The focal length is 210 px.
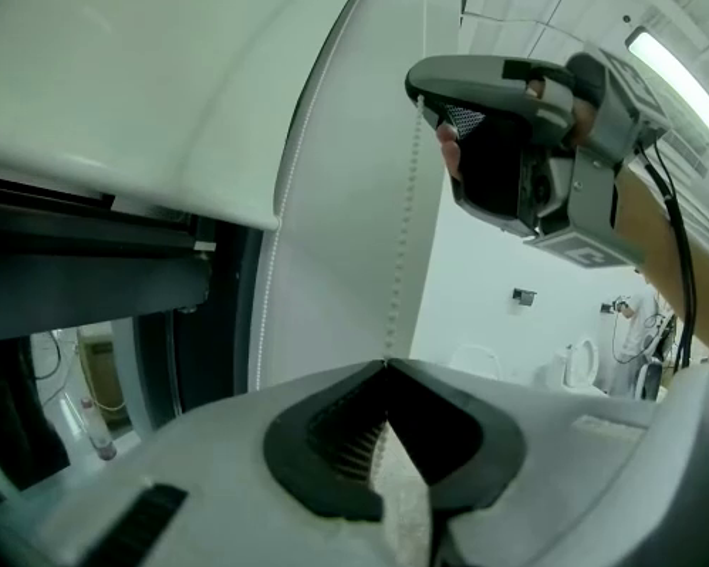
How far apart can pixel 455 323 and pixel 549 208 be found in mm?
1740

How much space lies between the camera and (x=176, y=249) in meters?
0.207

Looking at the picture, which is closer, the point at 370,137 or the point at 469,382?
the point at 469,382

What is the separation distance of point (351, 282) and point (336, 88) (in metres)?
0.296

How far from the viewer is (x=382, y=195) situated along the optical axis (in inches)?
9.97

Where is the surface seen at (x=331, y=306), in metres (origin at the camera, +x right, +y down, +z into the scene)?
(-0.030, 0.030, 0.281)

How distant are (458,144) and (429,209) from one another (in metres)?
0.127

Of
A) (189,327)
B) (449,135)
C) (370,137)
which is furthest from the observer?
(189,327)

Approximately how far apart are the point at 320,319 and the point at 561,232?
0.267 m

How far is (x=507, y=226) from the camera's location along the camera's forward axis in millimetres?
124

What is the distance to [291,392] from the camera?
0.263 ft

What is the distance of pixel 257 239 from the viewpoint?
10.95 inches

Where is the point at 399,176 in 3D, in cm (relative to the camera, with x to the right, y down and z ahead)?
(5.6, -13.5, 24.6)

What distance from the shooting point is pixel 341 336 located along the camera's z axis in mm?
283

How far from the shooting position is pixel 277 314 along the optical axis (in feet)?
0.986

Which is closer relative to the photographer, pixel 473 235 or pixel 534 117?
pixel 534 117

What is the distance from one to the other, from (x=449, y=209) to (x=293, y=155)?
1642mm

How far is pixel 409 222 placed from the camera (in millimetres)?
248

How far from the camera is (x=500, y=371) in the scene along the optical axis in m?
1.530

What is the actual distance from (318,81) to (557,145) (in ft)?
1.143

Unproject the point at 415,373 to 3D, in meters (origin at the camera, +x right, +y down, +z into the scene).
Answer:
(0.027, 0.041, 0.091)

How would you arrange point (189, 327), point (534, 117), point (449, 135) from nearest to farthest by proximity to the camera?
1. point (534, 117)
2. point (449, 135)
3. point (189, 327)
